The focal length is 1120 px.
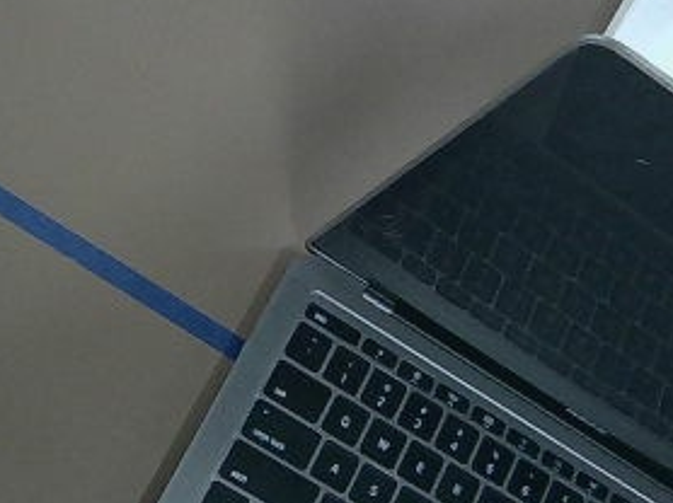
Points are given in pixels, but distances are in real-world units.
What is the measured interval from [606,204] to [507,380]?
15.5 cm

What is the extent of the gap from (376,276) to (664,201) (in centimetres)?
15.6

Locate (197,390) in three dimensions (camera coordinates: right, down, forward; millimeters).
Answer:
(-58, 58, 465)

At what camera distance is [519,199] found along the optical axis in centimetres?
38.7

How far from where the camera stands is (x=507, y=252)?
0.420 metres

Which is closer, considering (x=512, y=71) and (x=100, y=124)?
(x=100, y=124)

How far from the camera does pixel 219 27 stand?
1.631 ft

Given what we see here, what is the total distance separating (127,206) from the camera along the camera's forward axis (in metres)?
0.469

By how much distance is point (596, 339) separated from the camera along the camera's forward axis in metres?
0.447

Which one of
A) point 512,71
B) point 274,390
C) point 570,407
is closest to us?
point 274,390

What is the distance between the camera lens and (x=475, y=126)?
363mm

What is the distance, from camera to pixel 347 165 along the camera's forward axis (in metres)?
0.506

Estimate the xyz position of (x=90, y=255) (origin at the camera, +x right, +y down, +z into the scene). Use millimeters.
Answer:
(-101, 1, 460)

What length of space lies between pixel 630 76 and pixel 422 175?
0.102m

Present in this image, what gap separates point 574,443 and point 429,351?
80mm

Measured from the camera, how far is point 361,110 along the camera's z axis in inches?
20.22

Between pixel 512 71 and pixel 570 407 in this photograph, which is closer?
pixel 570 407

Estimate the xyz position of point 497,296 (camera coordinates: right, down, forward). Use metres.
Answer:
(0.064, 0.018, 0.450)

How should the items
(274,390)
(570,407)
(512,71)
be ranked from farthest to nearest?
(512,71) > (570,407) > (274,390)

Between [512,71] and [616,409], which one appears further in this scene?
[512,71]

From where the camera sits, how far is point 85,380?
450 millimetres

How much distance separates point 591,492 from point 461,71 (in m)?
0.202

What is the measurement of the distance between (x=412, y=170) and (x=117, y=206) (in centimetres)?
13.7
